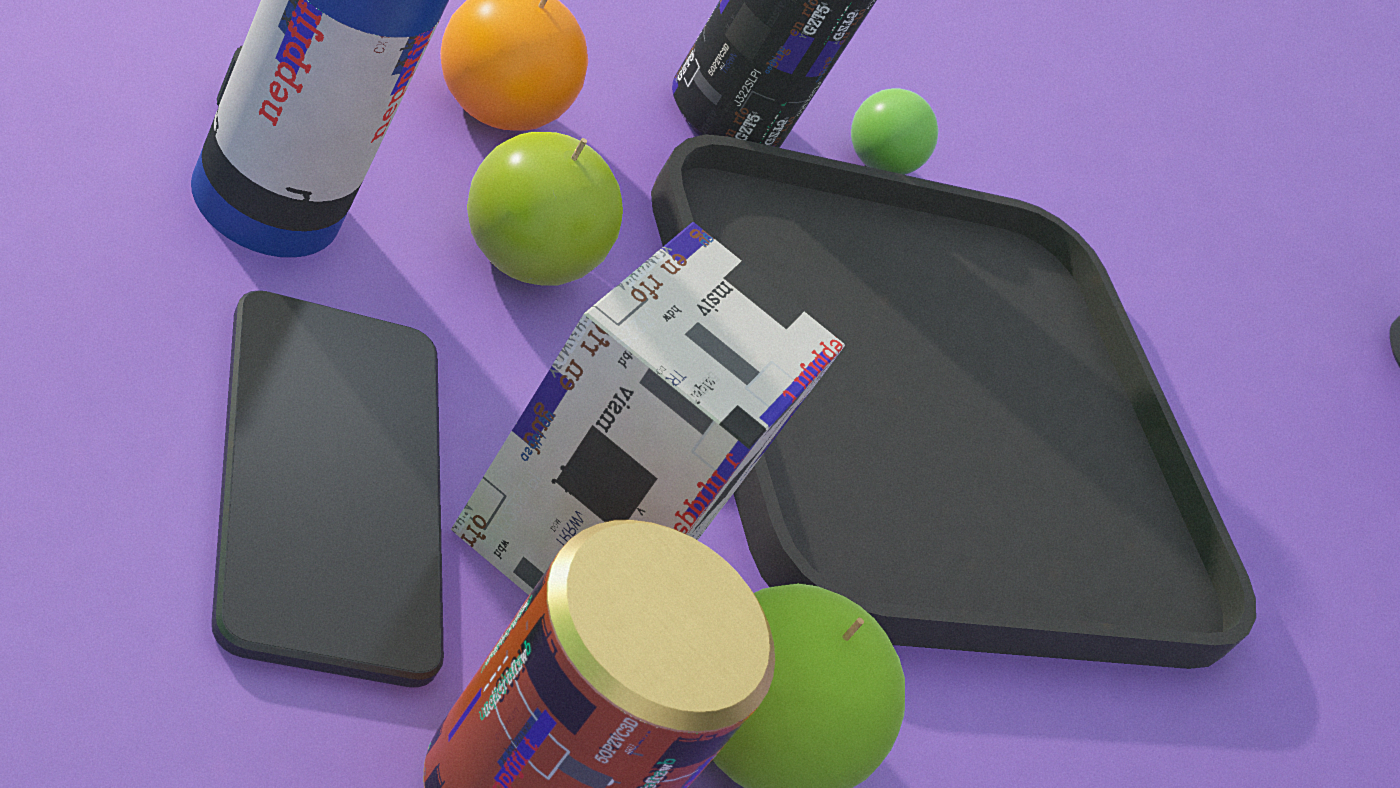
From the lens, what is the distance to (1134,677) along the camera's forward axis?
2.744 ft

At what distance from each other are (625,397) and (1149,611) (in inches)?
12.59

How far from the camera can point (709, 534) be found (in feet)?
2.548

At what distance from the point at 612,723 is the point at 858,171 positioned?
1.470ft

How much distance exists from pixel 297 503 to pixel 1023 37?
2.047 ft

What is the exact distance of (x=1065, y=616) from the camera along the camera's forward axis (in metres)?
0.837

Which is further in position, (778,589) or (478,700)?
(778,589)

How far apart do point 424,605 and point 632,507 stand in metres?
0.079

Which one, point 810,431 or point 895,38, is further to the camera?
point 895,38

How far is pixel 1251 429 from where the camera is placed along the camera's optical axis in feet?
3.278

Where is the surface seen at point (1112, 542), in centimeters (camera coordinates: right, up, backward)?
(18.2, -6.6, -88.4)

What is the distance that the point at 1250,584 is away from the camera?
883 millimetres

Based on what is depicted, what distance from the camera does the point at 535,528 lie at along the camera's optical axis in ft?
2.286

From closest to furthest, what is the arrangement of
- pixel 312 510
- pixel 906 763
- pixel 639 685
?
1. pixel 639 685
2. pixel 312 510
3. pixel 906 763

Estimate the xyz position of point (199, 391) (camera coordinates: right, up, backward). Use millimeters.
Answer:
(-177, 1, -707)

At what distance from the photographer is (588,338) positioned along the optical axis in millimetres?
645

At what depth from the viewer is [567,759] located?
22.88 inches
